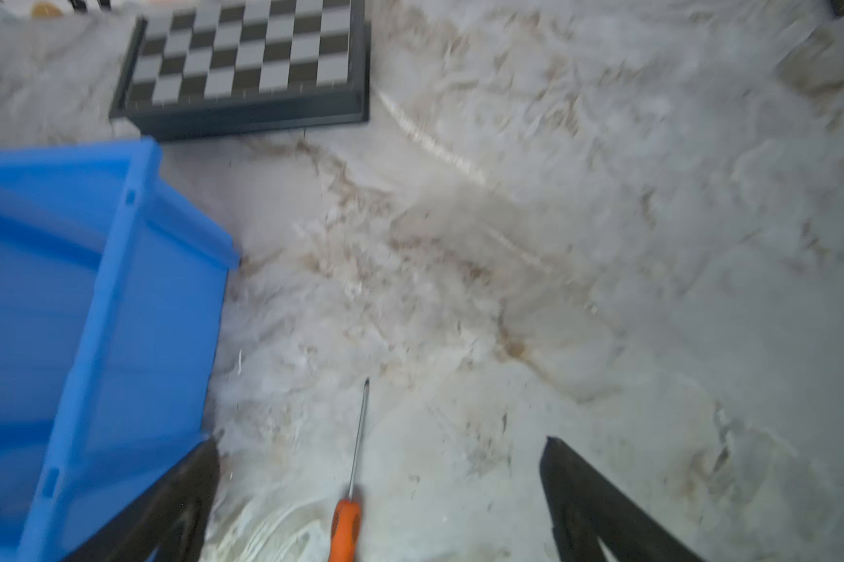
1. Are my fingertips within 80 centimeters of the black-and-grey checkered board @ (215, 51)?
yes
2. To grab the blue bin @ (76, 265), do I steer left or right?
left
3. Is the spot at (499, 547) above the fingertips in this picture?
no
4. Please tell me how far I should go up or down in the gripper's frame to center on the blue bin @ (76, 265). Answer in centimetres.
4.0 down
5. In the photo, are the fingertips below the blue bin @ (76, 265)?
yes
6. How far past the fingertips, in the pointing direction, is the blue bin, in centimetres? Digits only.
20.3
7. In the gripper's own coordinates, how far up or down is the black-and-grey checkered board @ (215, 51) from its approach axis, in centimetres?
12.3 up
